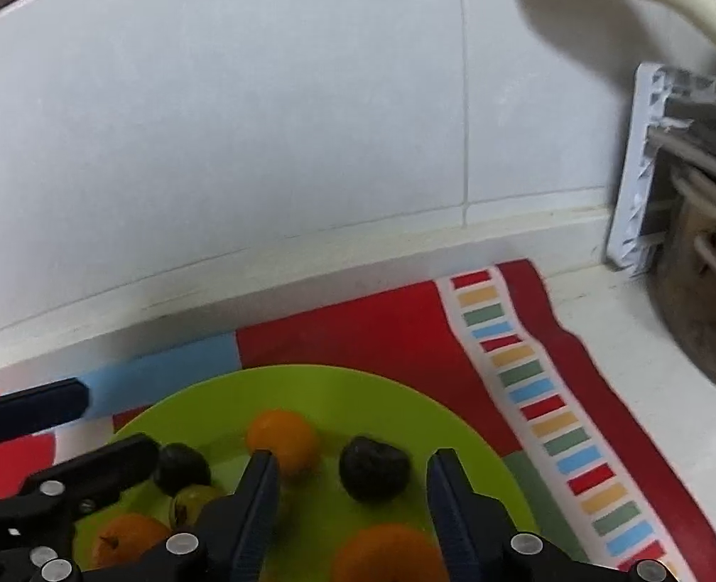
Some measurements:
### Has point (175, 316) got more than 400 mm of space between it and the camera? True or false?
False.

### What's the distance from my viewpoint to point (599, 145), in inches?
Around 11 in.

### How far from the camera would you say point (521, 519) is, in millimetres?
Around 146 mm.

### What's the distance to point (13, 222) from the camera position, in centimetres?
Around 19 cm.

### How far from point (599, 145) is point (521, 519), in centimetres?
Around 26 cm.

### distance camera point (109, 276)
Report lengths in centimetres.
Around 23 cm.

